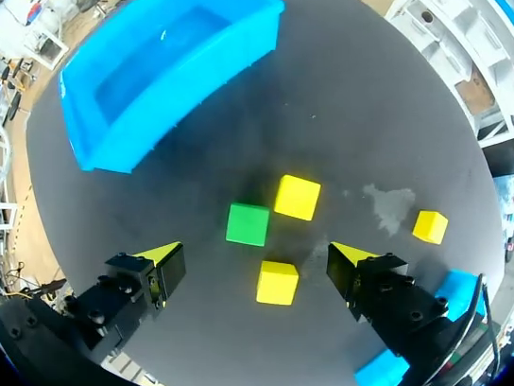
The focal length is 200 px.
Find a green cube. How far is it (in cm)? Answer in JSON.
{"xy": [248, 225], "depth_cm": 14.8}
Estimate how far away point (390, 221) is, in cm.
17.3
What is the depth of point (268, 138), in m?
0.18
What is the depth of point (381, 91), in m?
0.19
